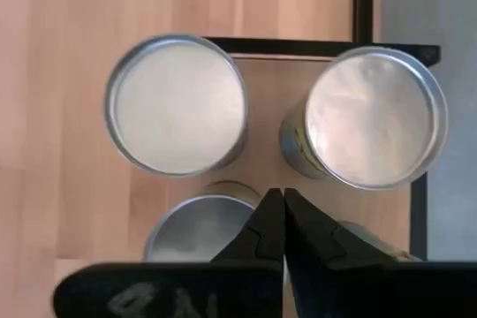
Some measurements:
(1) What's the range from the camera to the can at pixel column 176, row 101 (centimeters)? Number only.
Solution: 14.1
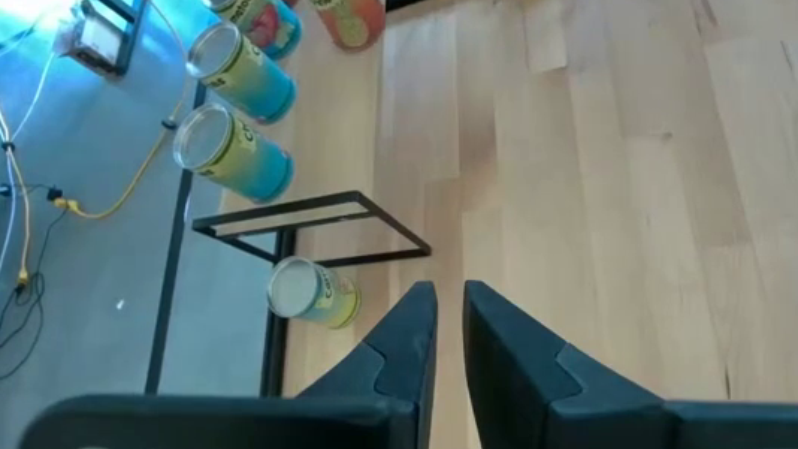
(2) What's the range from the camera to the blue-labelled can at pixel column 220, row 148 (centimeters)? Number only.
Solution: 44.2
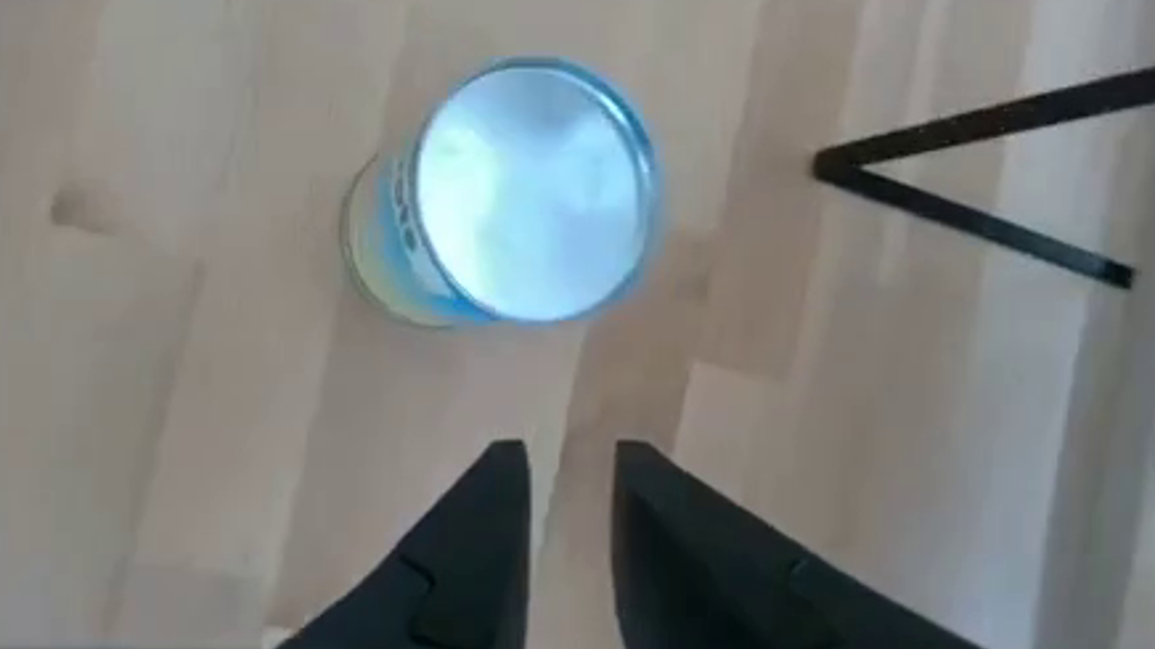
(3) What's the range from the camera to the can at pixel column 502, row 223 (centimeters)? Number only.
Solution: 21.2
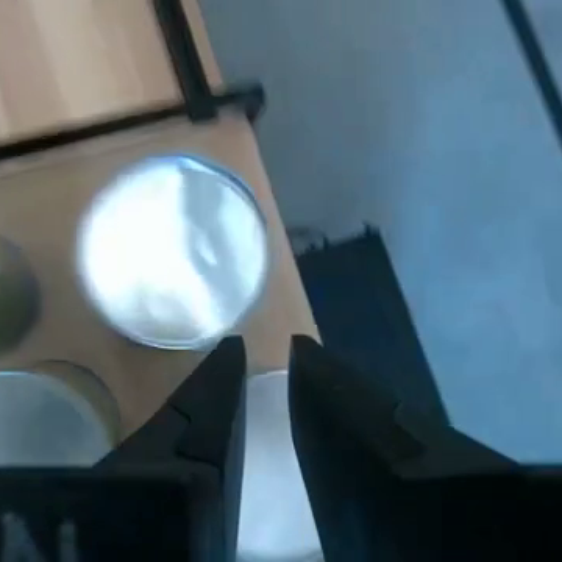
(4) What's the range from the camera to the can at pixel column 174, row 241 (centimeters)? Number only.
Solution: 18.0
